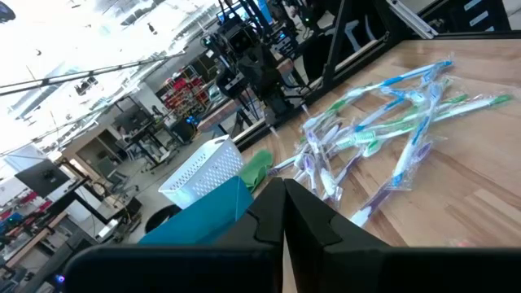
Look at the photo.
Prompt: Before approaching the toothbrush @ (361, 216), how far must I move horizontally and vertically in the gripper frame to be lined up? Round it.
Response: 10 centimetres right, then 12 centimetres down.

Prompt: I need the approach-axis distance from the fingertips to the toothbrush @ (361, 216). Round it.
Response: 16 centimetres.

